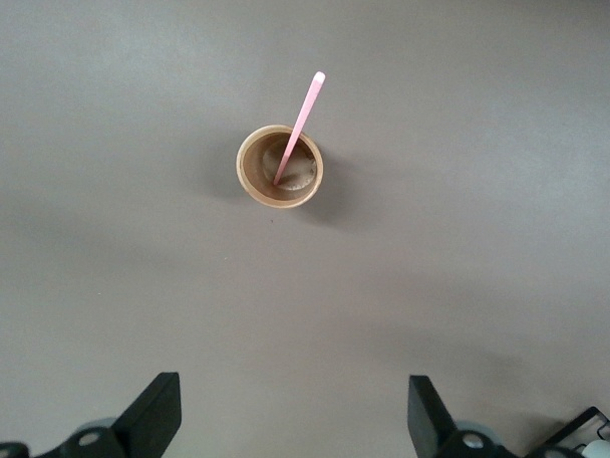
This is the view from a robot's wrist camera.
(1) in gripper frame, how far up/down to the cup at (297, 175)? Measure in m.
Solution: 0.106 m up
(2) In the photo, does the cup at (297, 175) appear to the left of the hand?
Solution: yes
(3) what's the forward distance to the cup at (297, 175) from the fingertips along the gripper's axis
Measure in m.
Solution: 0.341 m
